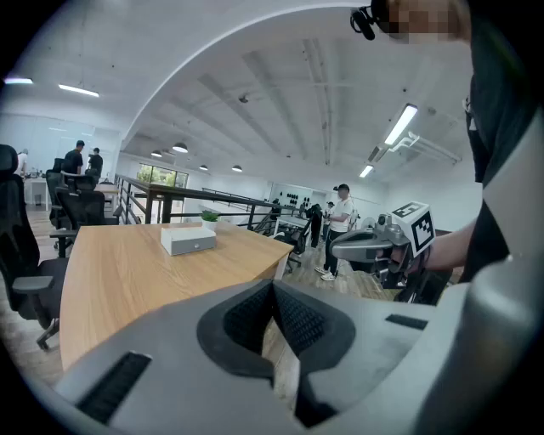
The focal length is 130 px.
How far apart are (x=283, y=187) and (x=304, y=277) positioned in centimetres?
456.5

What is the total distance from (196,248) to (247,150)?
6.04 meters

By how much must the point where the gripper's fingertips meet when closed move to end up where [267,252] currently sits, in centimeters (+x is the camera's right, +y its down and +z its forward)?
(-3.6, 16.1, 69.8)

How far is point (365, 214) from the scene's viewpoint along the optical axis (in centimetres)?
482.1

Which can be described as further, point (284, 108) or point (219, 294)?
point (284, 108)

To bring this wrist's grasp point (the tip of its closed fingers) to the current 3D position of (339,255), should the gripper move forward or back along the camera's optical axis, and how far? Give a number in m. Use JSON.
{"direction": "forward", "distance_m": 0.099}

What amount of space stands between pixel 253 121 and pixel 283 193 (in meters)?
3.29

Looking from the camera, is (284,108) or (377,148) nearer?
(377,148)

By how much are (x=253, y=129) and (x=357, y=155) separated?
3.76m

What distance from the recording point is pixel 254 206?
2273mm

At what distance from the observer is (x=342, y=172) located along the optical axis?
5.13 m

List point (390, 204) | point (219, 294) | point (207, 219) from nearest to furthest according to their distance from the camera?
point (219, 294) < point (207, 219) < point (390, 204)

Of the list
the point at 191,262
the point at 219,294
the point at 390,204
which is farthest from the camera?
the point at 390,204

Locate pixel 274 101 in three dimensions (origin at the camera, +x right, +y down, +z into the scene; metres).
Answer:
(0.061, -2.923, 2.515)

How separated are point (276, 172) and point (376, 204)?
4727 millimetres

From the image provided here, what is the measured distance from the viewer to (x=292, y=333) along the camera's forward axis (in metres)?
0.07

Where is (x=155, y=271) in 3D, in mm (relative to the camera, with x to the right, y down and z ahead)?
(-418, 189, 352)

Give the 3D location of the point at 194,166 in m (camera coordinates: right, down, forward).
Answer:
(-4.063, -2.809, 5.870)

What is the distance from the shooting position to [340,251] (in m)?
0.21

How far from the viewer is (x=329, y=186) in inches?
210.52

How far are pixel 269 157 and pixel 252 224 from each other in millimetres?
4719

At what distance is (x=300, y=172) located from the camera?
5.63 metres

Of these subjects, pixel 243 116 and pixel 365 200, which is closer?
pixel 243 116

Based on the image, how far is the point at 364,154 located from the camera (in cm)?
357.2

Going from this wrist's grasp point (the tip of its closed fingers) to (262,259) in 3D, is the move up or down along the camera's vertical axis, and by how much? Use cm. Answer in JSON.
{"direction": "down", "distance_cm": 17.2}

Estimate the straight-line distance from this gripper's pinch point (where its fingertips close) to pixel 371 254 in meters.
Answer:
0.17

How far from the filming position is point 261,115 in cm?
321.6
